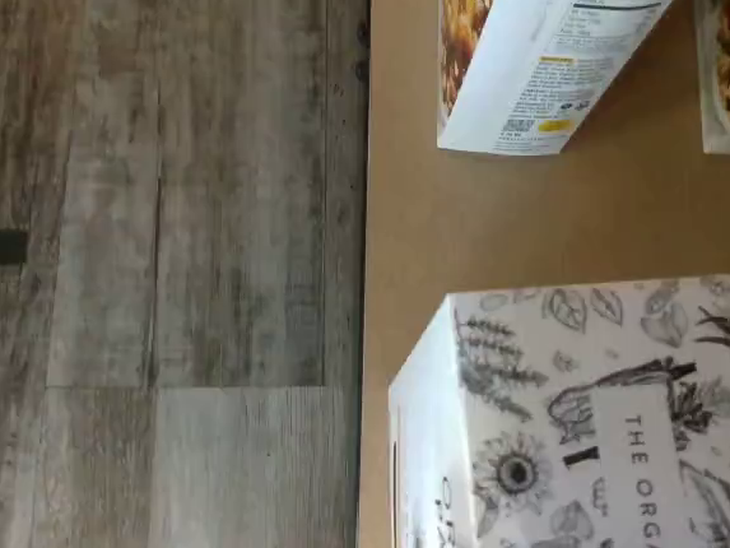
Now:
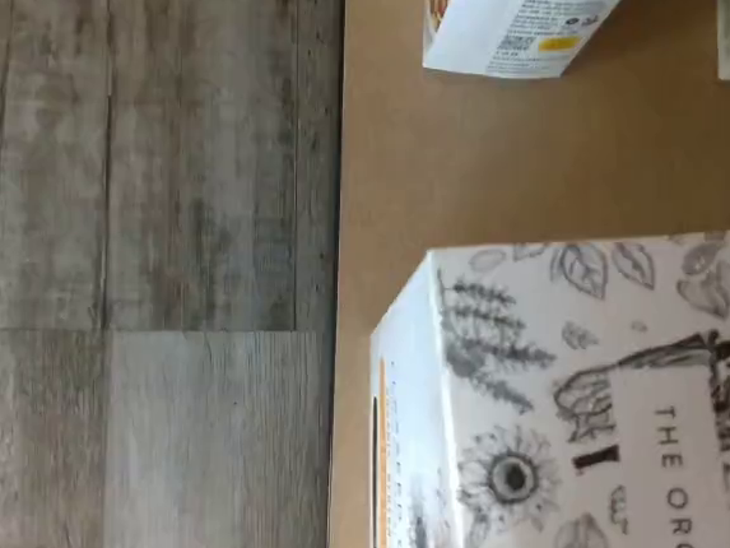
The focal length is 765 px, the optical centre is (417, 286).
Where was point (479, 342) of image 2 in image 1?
[488, 366]
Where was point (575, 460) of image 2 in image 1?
[565, 459]
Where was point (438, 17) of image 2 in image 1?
[450, 105]
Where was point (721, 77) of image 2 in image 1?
[706, 150]
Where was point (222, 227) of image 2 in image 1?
[257, 292]
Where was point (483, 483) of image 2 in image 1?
[493, 478]
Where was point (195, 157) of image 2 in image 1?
[234, 230]
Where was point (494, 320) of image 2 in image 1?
[499, 349]
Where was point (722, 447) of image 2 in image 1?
[678, 448]
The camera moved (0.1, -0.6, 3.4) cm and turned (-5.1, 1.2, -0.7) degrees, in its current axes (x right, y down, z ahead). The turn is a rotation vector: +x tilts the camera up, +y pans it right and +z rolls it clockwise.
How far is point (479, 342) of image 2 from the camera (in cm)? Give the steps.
In image 1: (488, 366)
Lens distortion: small
Without the rotation = (488, 366) rotated by (5.1, -1.2, 0.7) degrees = (471, 298)
Disparity in y = 298 - 342 = -44 px
Pixels from centre = 298 - 286 = 12 px
Depth = (focal length * move down - pixels from centre * move ahead) / disparity = (765 * (-0.6) - 12 * 3.4) / (-44) = (-459 - 40.8) / (-44) = -499.8 / (-44) = 11.4 cm
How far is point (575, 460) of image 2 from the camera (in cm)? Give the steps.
In image 1: (565, 459)
Lens distortion: small
Without the rotation = (565, 459) rotated by (5.1, -1.2, 0.7) degrees = (545, 390)
Disparity in y = 390 - 460 = -70 px
Pixels from centre = 390 - 286 = 104 px
Depth = (focal length * move down - pixels from centre * move ahead) / disparity = (765 * (-0.6) - 104 * 3.4) / (-70) = (-459 - 353.6) / (-70) = -812.6 / (-70) = 11.6 cm
